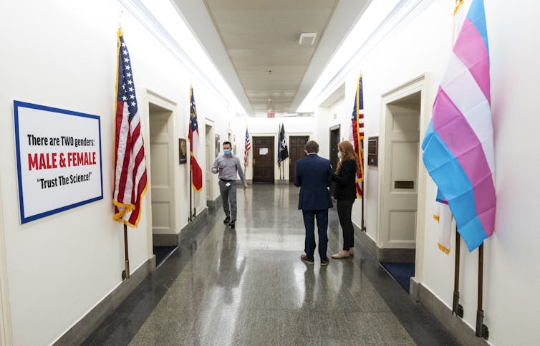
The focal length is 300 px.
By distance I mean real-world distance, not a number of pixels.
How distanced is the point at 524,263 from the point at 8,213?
9.54ft

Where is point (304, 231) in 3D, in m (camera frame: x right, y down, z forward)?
(0.62, 1.08, 5.46)

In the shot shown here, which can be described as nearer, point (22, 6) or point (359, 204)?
point (22, 6)

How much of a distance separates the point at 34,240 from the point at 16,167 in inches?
18.6

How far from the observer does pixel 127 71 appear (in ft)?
9.27

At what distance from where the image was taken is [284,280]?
11.2 ft

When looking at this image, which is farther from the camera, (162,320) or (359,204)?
(359,204)

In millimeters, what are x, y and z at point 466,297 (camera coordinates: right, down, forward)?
(1456, 923, 2205)

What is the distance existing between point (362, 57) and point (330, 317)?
3888 millimetres

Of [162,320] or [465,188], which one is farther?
[162,320]

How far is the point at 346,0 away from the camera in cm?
305

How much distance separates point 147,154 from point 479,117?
3.20m

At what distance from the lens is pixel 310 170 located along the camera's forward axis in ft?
12.5

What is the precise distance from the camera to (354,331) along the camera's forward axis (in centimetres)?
246

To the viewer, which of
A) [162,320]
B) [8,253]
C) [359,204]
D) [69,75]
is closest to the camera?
[8,253]

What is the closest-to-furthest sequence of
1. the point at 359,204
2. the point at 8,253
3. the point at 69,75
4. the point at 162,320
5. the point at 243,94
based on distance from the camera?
the point at 8,253 → the point at 69,75 → the point at 162,320 → the point at 359,204 → the point at 243,94

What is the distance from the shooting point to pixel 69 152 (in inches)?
84.4

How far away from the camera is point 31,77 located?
182cm

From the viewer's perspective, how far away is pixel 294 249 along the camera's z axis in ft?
14.7

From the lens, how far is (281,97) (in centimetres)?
903

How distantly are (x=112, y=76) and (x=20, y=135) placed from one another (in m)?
1.29

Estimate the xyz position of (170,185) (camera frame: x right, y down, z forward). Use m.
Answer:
(-1.55, 0.20, 4.61)

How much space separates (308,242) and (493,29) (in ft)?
9.57
